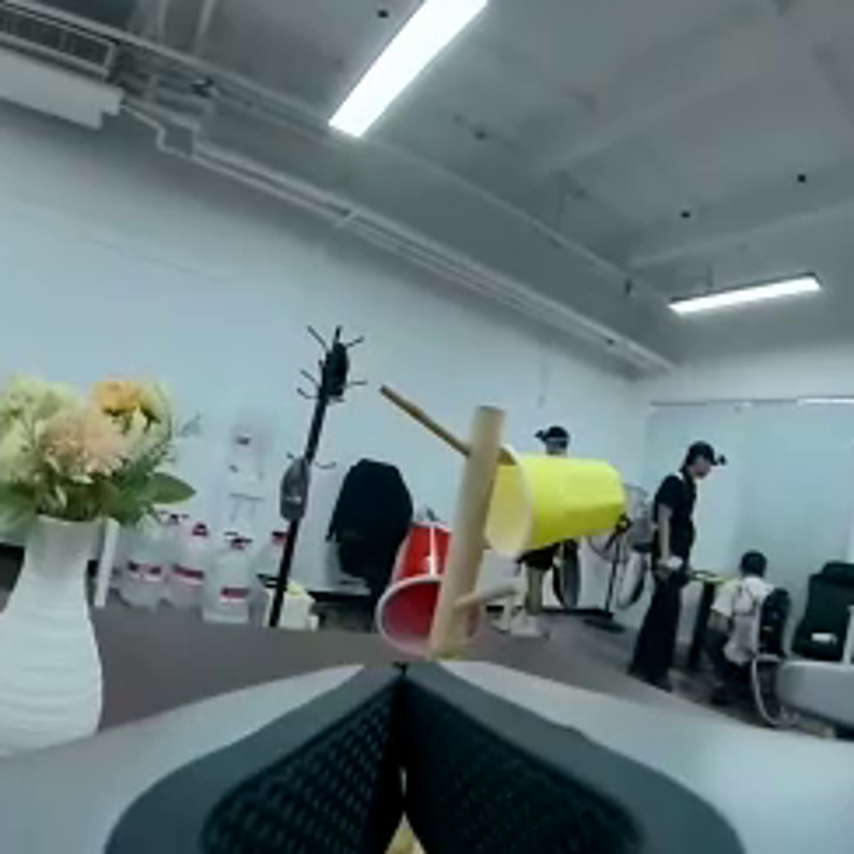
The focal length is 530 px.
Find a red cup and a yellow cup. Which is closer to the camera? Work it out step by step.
Red cup: at (404, 610), depth ≈ 34.0 cm
Yellow cup: at (551, 498), depth ≈ 30.0 cm
Depths: 30.0 < 34.0
Closer to the camera: yellow cup
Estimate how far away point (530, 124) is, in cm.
346.2
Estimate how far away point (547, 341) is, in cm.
475.0
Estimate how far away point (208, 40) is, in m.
2.90
